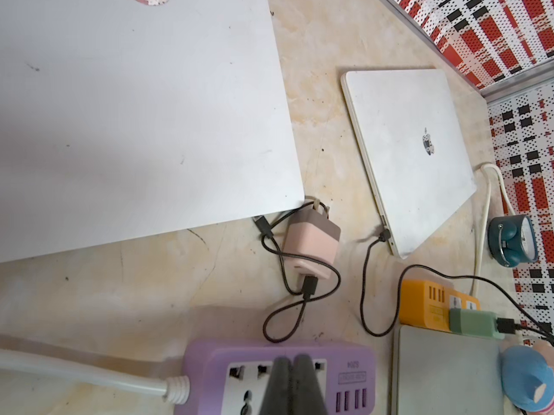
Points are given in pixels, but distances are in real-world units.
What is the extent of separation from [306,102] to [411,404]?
314 millimetres

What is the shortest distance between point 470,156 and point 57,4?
2.096 ft

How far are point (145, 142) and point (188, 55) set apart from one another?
0.069 meters

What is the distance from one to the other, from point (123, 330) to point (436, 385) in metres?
0.346

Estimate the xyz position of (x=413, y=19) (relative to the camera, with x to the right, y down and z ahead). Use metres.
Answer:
(0.254, -0.327, 0.524)

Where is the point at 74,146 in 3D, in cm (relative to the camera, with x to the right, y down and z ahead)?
(-10.5, -3.0, 15.5)

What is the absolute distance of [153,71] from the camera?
0.607 feet

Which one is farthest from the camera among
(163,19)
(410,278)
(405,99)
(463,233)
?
(463,233)

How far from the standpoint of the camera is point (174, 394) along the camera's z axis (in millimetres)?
164

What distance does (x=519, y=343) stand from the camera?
579 mm

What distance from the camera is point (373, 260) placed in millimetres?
317

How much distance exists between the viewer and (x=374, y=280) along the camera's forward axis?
1.027 feet

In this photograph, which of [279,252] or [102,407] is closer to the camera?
[102,407]

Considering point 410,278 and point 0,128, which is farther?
point 410,278

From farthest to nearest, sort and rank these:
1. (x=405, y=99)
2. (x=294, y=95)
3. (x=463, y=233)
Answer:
(x=463, y=233), (x=405, y=99), (x=294, y=95)

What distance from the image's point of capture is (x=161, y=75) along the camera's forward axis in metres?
0.187

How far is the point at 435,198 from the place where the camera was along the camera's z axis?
40.2 centimetres

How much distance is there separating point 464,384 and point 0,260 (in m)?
0.485

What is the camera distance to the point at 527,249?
1.706 ft

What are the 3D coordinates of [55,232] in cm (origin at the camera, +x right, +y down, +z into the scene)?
(-10.7, 1.1, 14.5)

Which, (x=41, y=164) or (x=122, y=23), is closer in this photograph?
(x=41, y=164)

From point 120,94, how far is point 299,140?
152 mm

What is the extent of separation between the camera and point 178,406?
172 mm
